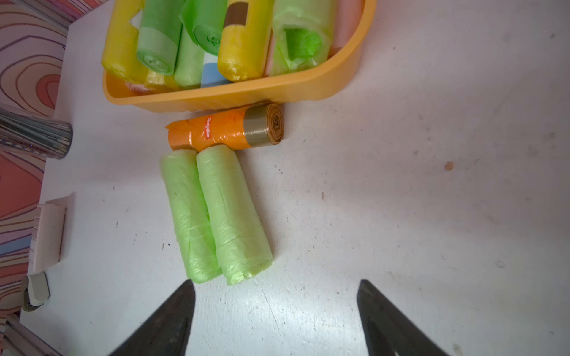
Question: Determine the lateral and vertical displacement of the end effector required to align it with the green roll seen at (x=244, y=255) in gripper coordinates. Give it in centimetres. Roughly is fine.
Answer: Move the gripper 3 cm to the left and 6 cm down.

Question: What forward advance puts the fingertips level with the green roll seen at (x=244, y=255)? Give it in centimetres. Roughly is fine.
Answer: 8 cm in the pointing direction.

